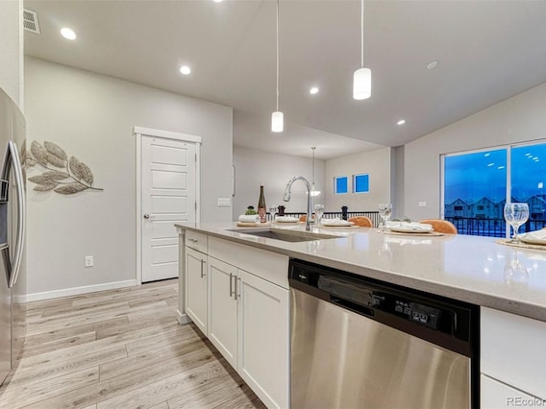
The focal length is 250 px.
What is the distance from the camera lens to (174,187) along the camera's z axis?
11.9 ft

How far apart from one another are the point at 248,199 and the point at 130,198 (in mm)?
4471

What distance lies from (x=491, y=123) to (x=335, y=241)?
20.0 feet

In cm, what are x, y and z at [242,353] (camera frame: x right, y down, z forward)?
(-17, 84, 139)

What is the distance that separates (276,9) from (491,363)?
9.61 feet

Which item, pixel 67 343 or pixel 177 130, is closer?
pixel 67 343

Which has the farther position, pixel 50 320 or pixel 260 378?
pixel 50 320

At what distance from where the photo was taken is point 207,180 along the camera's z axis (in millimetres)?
3921

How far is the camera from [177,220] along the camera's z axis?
363 cm

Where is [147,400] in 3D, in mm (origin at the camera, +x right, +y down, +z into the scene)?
(-707, 1102, 1357)

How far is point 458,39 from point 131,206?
4744mm

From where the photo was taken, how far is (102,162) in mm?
3078

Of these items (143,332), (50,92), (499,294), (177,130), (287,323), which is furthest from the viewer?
(177,130)

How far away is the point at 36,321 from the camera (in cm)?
220

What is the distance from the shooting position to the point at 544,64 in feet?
13.7

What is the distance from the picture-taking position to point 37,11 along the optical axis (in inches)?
86.0

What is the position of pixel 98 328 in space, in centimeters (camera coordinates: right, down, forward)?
(-154, 109, 210)

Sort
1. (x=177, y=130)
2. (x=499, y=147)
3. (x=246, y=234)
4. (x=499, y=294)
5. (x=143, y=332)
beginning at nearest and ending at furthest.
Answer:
(x=499, y=294) < (x=246, y=234) < (x=143, y=332) < (x=177, y=130) < (x=499, y=147)

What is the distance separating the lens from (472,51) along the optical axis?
353 centimetres

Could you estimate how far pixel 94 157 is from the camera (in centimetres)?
303

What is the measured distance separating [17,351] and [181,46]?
3103mm

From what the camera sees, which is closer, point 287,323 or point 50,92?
point 287,323

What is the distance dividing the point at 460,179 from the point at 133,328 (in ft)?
22.7
